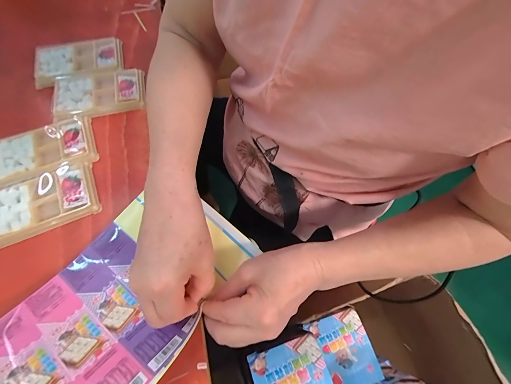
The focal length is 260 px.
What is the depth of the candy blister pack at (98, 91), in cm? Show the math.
Opposite edges: (52, 100), (144, 88)
Real size ≈ 14.5 cm
Size in the image = √((144 - 52)² + (100 - 88)²) = 93 px
Depth = focal length × real size / size in the image = 260 × 14.5 / 93 = 40.5 cm
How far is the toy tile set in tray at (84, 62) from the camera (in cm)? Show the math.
Opposite edges: (34, 69), (122, 56)
Real size ≈ 14.9 cm
Size in the image = √((122 - 34)² + (69 - 56)²) = 89 px
Depth = focal length × real size / size in the image = 260 × 14.9 / 89 = 43.5 cm
